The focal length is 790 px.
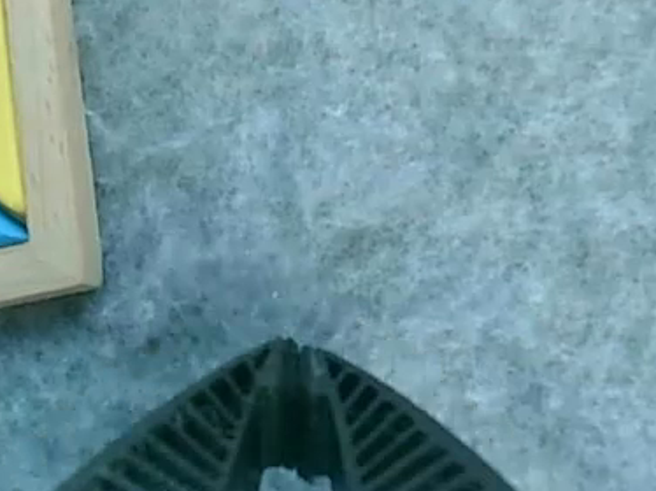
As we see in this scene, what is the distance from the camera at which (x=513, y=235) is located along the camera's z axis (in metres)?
0.137

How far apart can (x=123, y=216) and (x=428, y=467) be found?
0.078 m

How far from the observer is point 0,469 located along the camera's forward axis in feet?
0.482

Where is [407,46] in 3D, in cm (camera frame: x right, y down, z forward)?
(1.5, -3.7, 14.4)

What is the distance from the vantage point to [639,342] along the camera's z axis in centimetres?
13.2

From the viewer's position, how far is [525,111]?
0.455ft

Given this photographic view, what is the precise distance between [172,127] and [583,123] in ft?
0.246

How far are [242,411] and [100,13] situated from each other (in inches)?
3.43

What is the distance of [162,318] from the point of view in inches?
5.72

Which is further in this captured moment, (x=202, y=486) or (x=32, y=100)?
(x=32, y=100)

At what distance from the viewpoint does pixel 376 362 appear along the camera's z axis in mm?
138

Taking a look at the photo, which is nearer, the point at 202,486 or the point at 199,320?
the point at 202,486

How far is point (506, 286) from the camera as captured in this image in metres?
0.136

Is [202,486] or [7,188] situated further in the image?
[7,188]

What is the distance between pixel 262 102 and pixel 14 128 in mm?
45

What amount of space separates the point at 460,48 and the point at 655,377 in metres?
0.066

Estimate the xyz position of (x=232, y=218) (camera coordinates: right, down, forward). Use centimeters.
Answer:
(-1.8, -0.5, 14.5)

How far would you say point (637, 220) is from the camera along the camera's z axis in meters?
0.134

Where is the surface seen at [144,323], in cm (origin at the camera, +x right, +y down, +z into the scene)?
(-3.3, 1.4, 14.6)

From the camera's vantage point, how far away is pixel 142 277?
147 millimetres

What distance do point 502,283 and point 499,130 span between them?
0.089 feet
